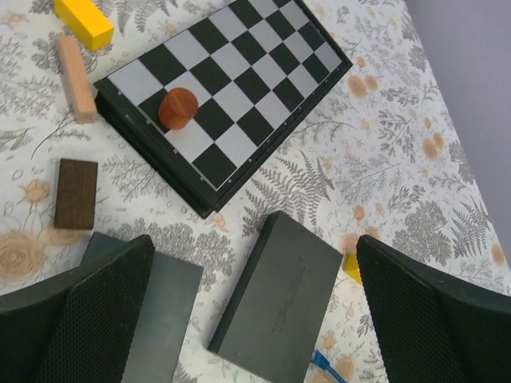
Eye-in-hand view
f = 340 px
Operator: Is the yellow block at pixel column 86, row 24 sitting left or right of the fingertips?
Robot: Left
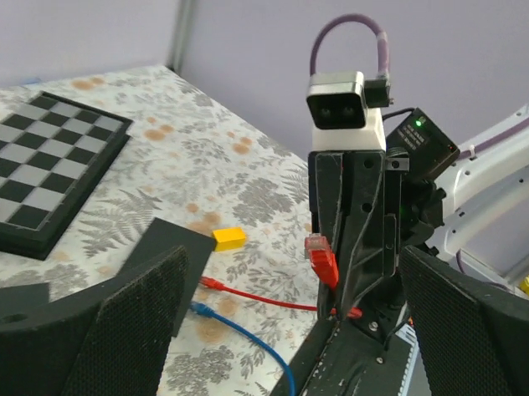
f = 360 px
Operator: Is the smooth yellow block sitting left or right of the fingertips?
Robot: Left
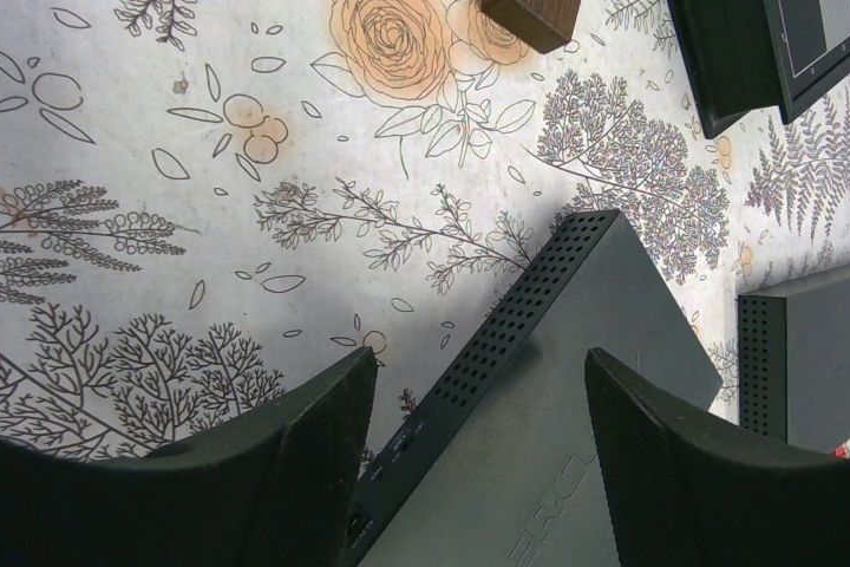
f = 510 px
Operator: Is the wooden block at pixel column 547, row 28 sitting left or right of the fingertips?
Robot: Right
